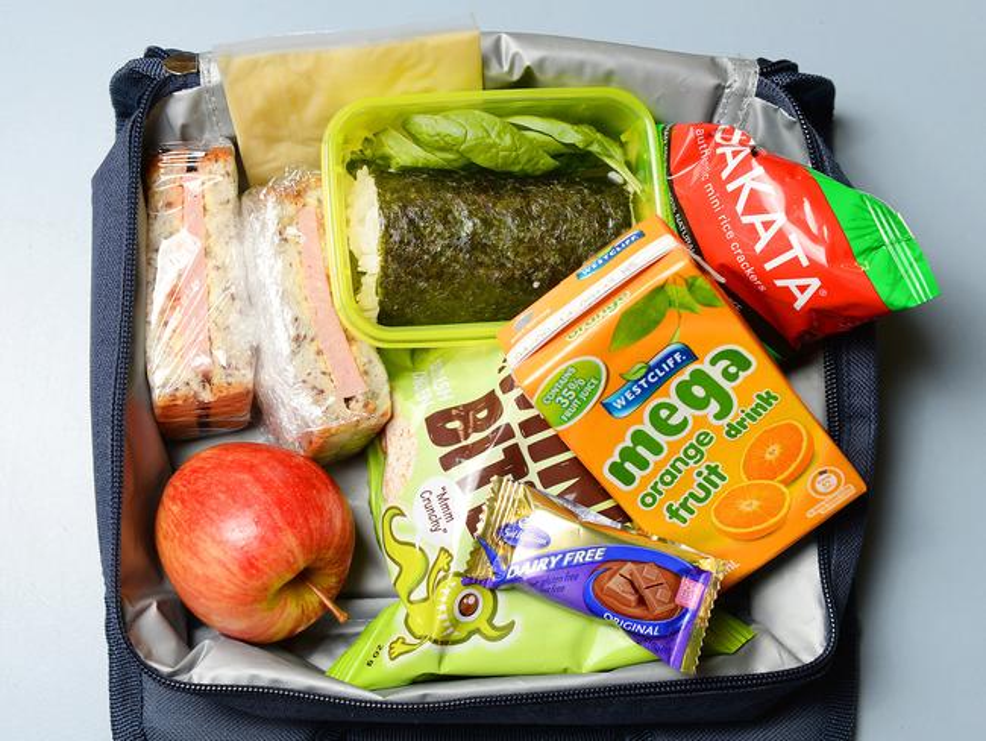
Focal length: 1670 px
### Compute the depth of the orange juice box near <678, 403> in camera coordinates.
About 60.2 cm.

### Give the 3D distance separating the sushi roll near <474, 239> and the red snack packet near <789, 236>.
About 11.6 cm.

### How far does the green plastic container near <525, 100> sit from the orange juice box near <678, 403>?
About 13.1 cm.

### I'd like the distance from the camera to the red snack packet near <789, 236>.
About 59.8 cm.

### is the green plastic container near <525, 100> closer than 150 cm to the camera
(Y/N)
Y.

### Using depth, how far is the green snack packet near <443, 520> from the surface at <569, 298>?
About 9.4 cm.

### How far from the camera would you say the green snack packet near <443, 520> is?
About 61.2 cm.

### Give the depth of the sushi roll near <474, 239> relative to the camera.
About 62.2 cm.

